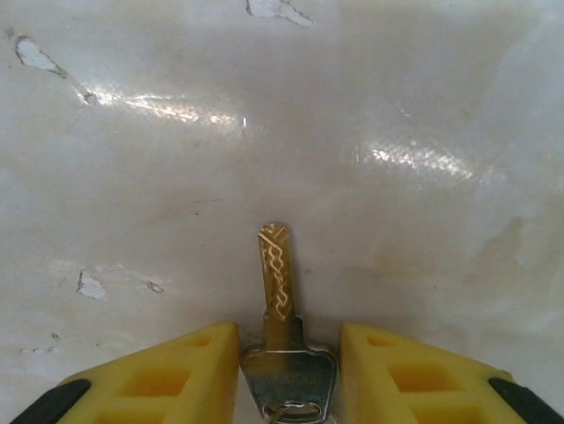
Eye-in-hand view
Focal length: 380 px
How far is the key from the end effector fingertips? Tell me briefly.
0.3 inches in a straight line.

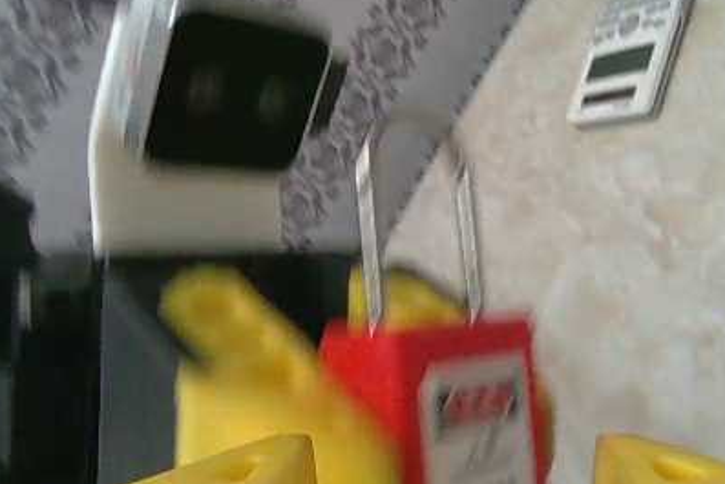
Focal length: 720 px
How far is the calculator from the end effector fingertips? Tell me briefly.
17.5 inches in a straight line.

